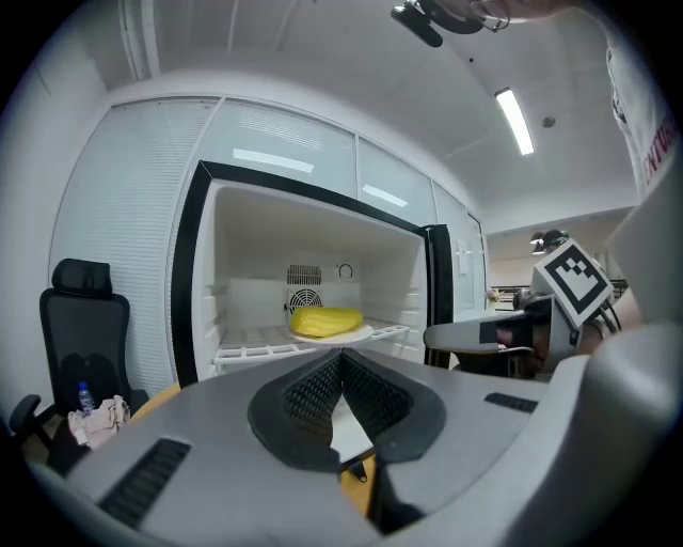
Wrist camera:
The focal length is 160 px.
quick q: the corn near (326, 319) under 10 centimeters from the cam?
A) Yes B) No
B) No
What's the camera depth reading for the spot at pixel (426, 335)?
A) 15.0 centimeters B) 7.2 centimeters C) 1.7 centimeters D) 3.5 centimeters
A) 15.0 centimeters
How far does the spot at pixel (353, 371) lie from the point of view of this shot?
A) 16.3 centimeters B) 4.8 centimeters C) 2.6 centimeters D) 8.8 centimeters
D) 8.8 centimeters
